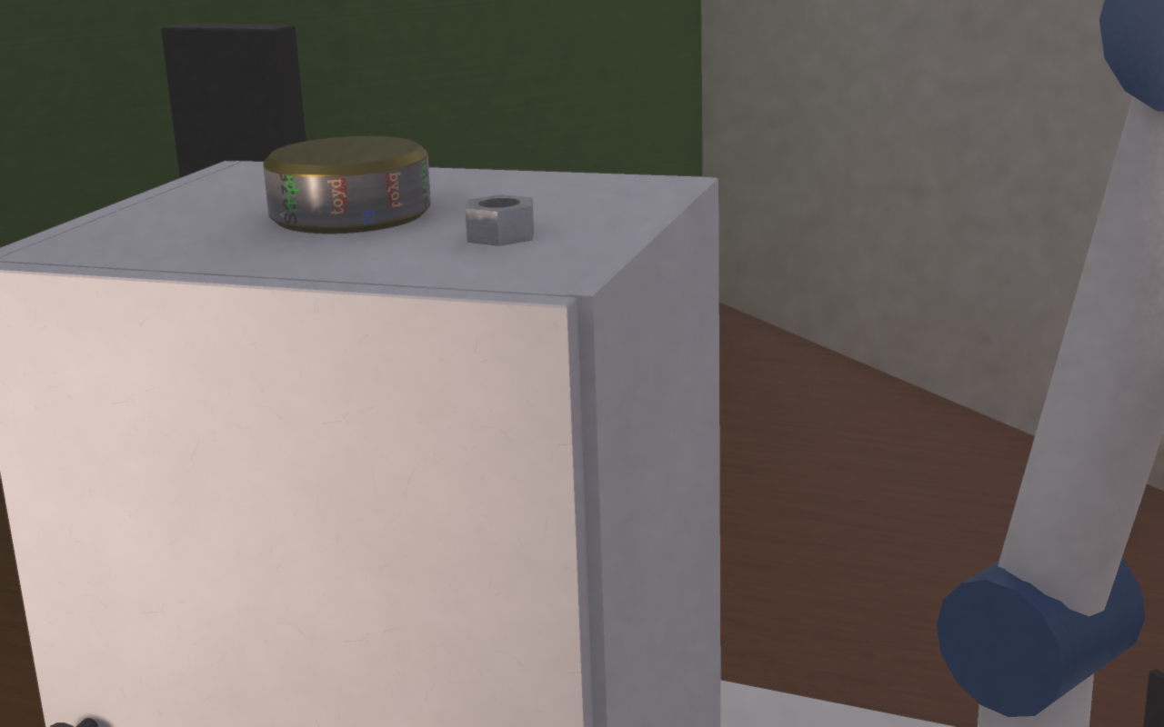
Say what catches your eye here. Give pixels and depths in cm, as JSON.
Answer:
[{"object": "nut", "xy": [499, 220], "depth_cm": 71.1}]

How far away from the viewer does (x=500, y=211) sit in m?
0.710

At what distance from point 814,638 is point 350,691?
233.7 centimetres

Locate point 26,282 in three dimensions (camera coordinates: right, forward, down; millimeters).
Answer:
(-262, 702, -38)

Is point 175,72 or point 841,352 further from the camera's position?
point 841,352

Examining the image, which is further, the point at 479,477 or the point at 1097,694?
the point at 1097,694

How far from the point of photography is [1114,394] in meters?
0.873

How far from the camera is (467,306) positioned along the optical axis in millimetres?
633

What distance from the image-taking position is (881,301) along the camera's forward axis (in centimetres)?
434.2

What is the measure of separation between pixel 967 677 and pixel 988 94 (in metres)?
3.061

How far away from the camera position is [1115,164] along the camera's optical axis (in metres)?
0.847

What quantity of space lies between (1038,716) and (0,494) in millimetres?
3306

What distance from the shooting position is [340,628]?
711mm

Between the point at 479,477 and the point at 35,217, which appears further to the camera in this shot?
the point at 35,217

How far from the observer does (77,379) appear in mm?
711

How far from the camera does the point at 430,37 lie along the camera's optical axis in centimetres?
444.1

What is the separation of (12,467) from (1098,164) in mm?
3216

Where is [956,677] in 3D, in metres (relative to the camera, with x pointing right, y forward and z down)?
(0.250, 0.992, 0.210)
